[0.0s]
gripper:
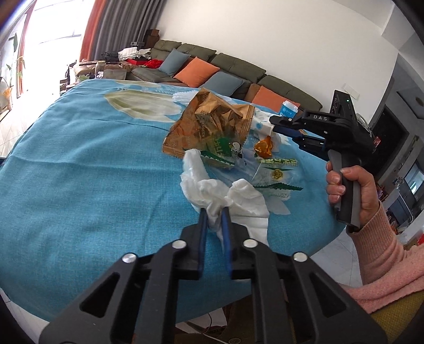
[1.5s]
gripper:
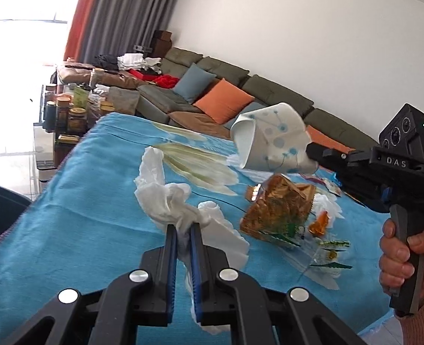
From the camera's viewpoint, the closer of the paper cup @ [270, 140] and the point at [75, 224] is the point at [75, 224].
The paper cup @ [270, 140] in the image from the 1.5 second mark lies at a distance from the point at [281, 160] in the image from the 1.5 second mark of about 2.4cm.
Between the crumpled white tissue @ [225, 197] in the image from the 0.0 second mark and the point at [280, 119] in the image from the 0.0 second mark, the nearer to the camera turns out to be the crumpled white tissue @ [225, 197] in the image from the 0.0 second mark.
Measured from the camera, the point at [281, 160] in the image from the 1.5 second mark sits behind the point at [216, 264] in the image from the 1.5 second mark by 13.1cm.
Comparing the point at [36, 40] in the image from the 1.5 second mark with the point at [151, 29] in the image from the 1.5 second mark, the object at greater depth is the point at [151, 29] in the image from the 1.5 second mark.
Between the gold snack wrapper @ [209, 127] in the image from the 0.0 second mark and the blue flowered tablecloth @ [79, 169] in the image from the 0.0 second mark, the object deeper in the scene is the gold snack wrapper.
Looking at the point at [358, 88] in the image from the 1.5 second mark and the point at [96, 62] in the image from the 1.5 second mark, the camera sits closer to the point at [358, 88] in the image from the 1.5 second mark.
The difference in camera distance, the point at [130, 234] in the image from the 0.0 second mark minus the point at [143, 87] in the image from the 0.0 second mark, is -22.5cm.
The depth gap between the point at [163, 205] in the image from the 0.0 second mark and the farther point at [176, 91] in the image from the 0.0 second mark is 23.5cm.
